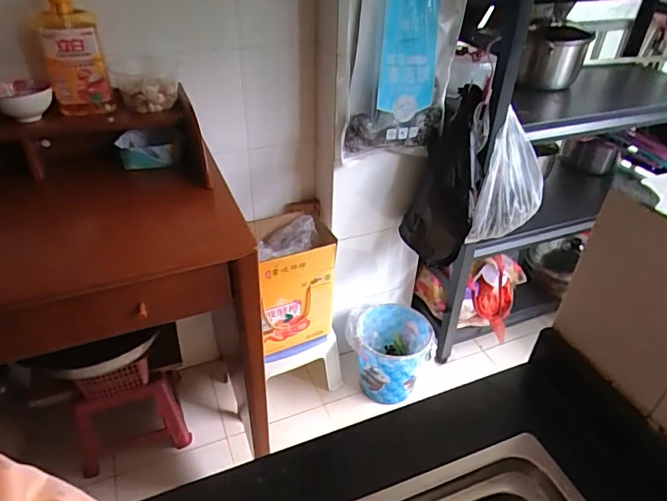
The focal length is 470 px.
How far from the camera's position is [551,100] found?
1408 millimetres

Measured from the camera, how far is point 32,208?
965mm

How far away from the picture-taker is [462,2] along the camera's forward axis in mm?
1167

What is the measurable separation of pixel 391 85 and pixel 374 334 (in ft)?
2.402

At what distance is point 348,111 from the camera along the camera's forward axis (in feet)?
3.778

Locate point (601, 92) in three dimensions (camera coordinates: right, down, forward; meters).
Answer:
(1.037, -0.613, 1.840)

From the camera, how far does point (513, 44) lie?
103.1 cm

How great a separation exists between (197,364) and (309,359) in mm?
450

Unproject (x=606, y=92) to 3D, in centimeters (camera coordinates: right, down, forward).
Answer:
(105.8, -61.1, 183.9)

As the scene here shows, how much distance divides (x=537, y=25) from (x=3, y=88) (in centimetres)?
153.3

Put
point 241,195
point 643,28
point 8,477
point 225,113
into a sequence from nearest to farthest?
point 8,477, point 225,113, point 241,195, point 643,28

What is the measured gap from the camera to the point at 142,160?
977 mm

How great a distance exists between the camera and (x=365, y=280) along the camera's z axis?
155.0 centimetres

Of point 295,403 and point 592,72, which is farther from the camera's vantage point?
point 592,72

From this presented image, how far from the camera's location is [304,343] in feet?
4.404

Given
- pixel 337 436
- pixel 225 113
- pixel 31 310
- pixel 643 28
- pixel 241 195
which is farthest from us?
pixel 643 28

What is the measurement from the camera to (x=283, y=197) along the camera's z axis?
4.391 ft

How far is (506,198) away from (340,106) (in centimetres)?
47.1

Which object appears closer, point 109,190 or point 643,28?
point 109,190

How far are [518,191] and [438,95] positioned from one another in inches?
12.47

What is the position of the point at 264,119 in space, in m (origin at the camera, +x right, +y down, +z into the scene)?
(-0.173, -0.326, 1.186)

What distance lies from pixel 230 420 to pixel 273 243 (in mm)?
554

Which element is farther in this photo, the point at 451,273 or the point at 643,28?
the point at 643,28
